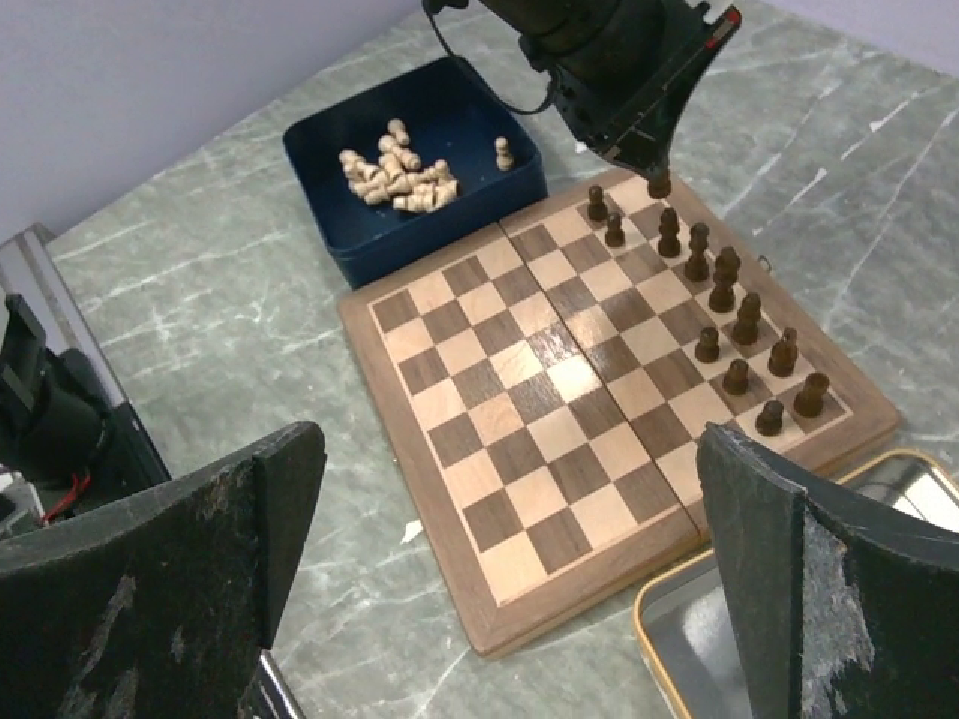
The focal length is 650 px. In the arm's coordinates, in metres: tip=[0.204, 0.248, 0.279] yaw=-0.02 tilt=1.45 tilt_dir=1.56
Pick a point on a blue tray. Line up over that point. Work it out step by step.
Blue tray: pixel (412, 247)
Going straight down, the gripper lands at: (595, 642)
Error right in the picture: about -0.126 m
Error up in the picture: about 0.285 m
Picture right, in the arm's axes = (cos(yaw), sin(yaw)) = (cos(-0.02), sin(-0.02)) = (1.000, -0.020)
Picture up, in the arm's axes = (-sin(yaw), cos(yaw)) = (0.020, 1.000)
Move = error right * picture right + error up * picture up = -0.126 * (1.000, -0.020) + 0.285 * (0.020, 1.000) = (-0.120, 0.288) m
Goal = tip + move = (0.204, 0.248) + (-0.120, 0.288) = (0.084, 0.536) m
Distance to move = sqrt((-0.120)^2 + 0.288^2) = 0.312 m
Already lined up (within 0.02 m)? 0.312 >= 0.02, so no
